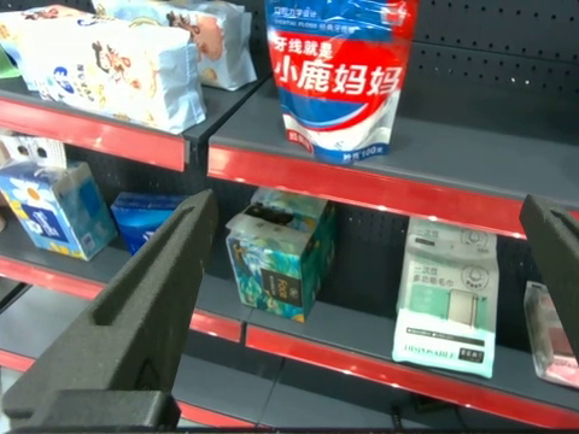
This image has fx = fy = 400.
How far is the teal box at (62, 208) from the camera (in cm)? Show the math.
Real size ≈ 20.0 cm
Opposite edges: (34, 163), (93, 256)
Size in the image = √((93 - 34)² + (256 - 163)²) = 110 px
Distance from the camera = focal length × real size / size in the image = 400 × 20.0 / 110 = 72.7 cm
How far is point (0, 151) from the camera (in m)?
0.778
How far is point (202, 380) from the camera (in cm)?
97.6
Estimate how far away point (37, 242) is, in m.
0.813
